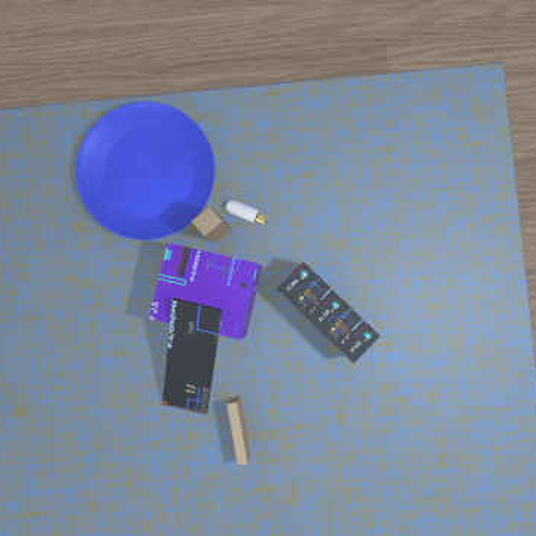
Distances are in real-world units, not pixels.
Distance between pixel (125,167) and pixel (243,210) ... 17.2 centimeters
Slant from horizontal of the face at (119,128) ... 22 degrees
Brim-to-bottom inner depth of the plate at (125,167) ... 1.5 centimeters
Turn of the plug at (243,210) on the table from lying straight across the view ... 23 degrees
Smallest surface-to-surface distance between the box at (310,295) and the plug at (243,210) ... 7.4 centimeters
